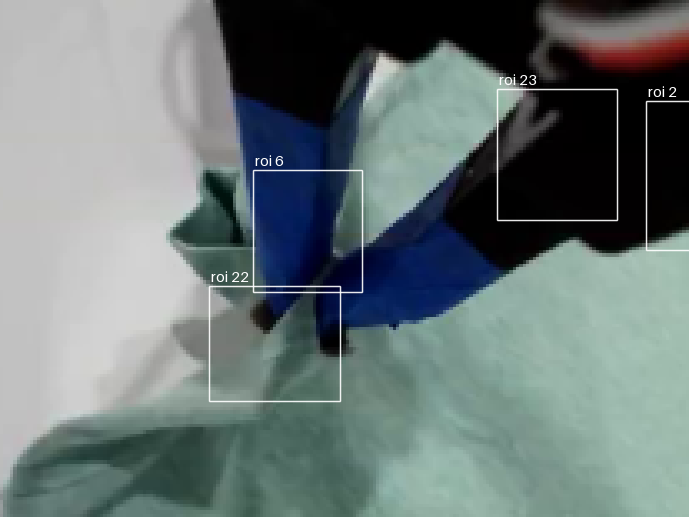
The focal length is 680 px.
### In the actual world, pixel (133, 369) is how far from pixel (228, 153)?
The straight-line distance between pixel (133, 369) and pixel (228, 153) is 0.092 meters.

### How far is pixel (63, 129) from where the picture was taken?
Pixel (63, 129) is at a depth of 0.251 meters.

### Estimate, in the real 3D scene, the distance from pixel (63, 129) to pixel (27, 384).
The vector from pixel (63, 129) to pixel (27, 384) has a length of 0.094 meters.

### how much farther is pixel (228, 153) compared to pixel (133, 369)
Relative to pixel (133, 369), pixel (228, 153) is further back by 0.039 meters.

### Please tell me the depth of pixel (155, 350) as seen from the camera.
Pixel (155, 350) appears at a camera distance of 0.235 meters.

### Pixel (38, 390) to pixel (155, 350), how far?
From pixel (38, 390) to pixel (155, 350) it is 0.039 meters.

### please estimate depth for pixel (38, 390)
In this image, the depth of pixel (38, 390) is roughly 0.219 meters.

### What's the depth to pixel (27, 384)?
As far as I can tell, pixel (27, 384) is 0.218 meters from the camera.

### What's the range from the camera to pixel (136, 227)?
Pixel (136, 227) appears at a camera distance of 0.247 meters.

